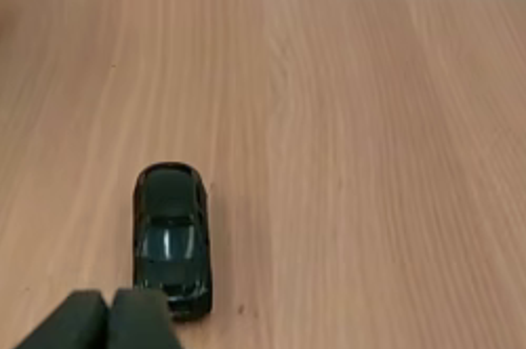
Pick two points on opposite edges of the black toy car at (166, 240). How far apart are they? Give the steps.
True span ≈ 2.6 cm
Edge pixels: (133, 240), (209, 240)
Span in pixels = 209 − 133 = 76 px
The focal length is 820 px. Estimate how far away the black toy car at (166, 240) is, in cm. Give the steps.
Distance from the camera = focal length × true span / span in pixels = 820 × 2.6 / 76 = 28.1 cm
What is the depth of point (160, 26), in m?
0.448
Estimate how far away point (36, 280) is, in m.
0.294
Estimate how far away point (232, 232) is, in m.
0.316
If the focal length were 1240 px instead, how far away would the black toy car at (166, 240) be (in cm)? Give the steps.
Distance from the camera = focal length × true span / span in pixels = 1240 × 2.6 / 76 = 42.4 cm
